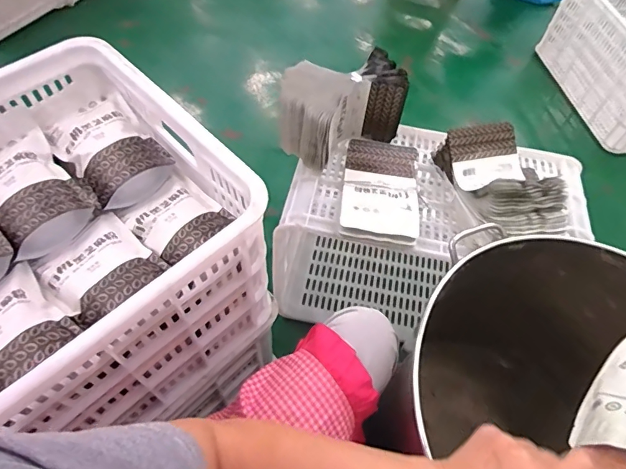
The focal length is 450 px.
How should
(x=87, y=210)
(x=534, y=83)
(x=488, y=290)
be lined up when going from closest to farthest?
(x=87, y=210) → (x=488, y=290) → (x=534, y=83)

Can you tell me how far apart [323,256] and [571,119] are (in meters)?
1.198

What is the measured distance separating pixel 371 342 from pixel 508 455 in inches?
10.74

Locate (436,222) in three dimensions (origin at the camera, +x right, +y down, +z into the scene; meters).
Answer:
(0.237, -0.023, 0.860)

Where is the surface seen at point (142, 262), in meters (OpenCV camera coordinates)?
(-0.207, 0.034, 0.545)

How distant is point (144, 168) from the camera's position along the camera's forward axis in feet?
1.959

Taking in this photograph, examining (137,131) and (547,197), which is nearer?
(137,131)

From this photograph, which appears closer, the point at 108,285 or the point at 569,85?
the point at 108,285

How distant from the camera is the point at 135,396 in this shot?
60.6 centimetres

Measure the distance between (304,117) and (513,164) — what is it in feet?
1.370

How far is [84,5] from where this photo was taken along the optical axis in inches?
82.03

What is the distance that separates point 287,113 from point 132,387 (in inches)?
20.64

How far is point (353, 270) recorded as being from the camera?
123.8 centimetres

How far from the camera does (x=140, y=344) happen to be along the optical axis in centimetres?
54.2

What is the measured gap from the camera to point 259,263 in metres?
0.604

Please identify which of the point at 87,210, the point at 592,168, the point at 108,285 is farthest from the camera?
the point at 592,168

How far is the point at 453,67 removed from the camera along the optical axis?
1.930 meters

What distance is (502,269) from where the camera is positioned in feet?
3.503

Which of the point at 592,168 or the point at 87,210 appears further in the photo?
the point at 592,168

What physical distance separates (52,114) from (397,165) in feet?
1.950

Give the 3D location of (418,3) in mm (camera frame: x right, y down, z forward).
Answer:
(528, -1157, 2247)

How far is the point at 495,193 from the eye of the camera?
0.751 meters

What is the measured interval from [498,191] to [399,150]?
0.738ft
